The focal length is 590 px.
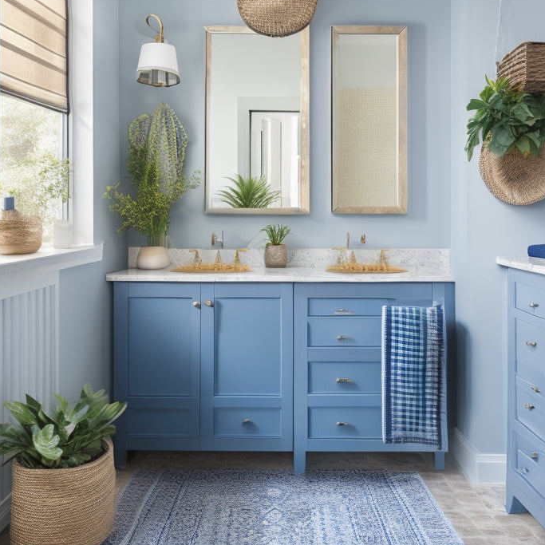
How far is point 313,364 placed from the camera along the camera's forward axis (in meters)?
2.74

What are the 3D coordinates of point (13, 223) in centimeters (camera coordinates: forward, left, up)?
(205, 90, 17)

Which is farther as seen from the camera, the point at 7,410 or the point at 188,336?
the point at 188,336

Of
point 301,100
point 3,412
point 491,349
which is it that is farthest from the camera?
point 301,100

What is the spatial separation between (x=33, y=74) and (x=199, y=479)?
1882mm

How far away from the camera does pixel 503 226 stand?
2608 millimetres

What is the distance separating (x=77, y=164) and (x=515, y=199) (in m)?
1.98

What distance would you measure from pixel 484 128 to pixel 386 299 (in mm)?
859

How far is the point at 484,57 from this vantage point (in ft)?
8.68

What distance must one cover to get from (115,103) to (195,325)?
1258 mm

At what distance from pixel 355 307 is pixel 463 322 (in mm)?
515

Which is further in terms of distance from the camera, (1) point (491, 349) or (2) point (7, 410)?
(1) point (491, 349)

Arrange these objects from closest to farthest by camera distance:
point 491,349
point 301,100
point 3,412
1. point 3,412
2. point 491,349
3. point 301,100

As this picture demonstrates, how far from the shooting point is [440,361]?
8.65 ft

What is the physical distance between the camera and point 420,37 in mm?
3123

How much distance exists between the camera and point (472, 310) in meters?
2.61

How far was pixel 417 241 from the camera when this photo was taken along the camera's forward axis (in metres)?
3.19

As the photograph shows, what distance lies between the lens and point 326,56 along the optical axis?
314cm

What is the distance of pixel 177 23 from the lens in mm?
3155

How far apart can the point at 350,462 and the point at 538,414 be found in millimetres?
1102

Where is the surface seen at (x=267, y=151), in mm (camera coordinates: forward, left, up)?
(3155, 26, 650)

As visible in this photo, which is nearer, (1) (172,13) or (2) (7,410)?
(2) (7,410)

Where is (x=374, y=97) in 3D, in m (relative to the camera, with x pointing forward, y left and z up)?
(3.13, -0.54, 0.93)
